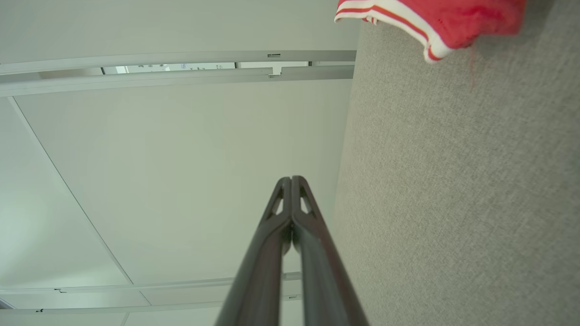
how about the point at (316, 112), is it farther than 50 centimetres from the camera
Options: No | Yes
Yes
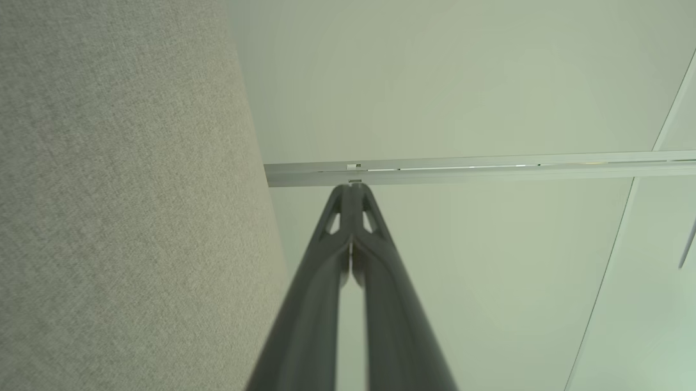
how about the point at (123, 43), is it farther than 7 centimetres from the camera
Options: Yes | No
Yes
